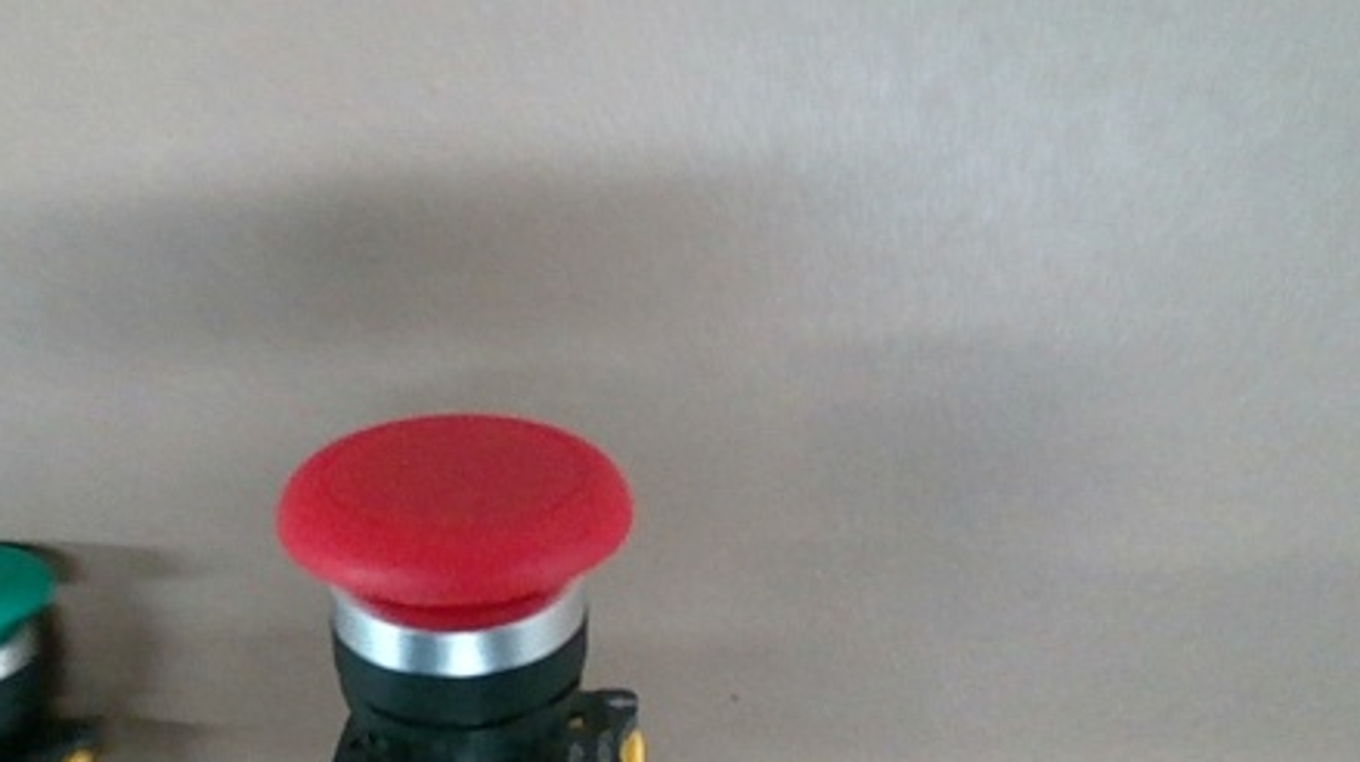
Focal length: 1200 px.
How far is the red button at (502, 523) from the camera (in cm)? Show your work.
Actual size ≈ 4.1 cm
Endpoints: (277, 523), (630, 523)
Size in pixels = 630 - 277 = 353 px
Distance from the camera = focal length × actual size / size in pixels = 1200 × 4.1 / 353 = 13.9 cm
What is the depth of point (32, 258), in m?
0.228
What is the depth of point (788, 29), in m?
0.205
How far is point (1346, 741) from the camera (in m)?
0.222
